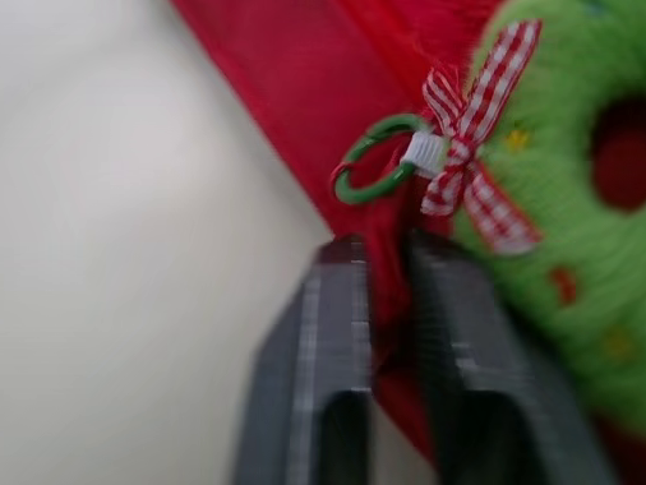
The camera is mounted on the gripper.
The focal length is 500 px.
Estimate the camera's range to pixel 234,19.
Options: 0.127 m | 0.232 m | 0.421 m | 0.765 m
0.127 m
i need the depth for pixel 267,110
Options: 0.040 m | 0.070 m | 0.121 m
0.121 m
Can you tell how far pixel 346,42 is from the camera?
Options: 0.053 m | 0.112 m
0.112 m
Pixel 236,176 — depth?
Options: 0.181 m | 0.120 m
0.120 m
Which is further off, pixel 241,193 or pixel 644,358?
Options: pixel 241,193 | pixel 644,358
pixel 241,193
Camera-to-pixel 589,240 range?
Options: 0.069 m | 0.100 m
0.069 m
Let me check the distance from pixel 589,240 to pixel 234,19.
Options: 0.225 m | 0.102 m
0.102 m
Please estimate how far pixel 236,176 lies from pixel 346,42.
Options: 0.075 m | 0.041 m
0.041 m
